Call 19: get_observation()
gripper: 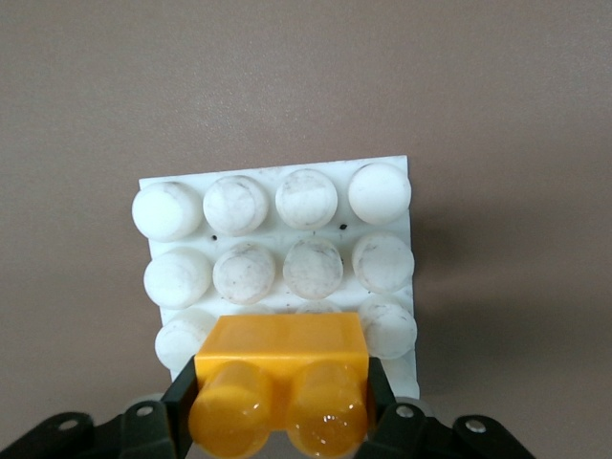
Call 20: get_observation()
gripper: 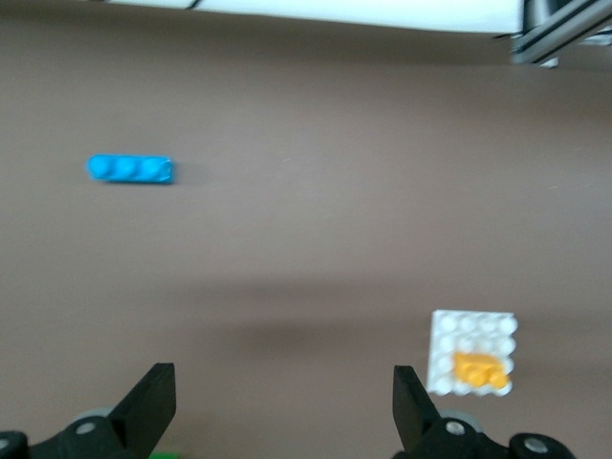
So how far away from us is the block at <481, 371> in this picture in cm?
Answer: 53.5
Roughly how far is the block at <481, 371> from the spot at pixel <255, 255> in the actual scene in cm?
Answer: 36.9
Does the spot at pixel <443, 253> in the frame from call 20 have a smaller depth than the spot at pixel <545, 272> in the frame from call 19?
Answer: nope
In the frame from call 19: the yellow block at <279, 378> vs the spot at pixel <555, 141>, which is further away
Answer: spot at pixel <555, 141>
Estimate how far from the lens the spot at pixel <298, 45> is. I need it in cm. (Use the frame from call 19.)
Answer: 17.0
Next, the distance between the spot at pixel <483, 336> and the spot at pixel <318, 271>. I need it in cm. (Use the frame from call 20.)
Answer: 27.5
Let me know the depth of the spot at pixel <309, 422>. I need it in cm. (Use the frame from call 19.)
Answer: 11.7
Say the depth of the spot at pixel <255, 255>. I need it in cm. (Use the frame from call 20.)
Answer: 54.1
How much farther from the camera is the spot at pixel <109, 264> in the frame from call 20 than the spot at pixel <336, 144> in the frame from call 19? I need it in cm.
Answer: 34.2
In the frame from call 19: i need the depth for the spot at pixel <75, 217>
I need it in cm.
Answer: 18.7
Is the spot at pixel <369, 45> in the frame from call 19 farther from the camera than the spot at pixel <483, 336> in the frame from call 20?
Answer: nope
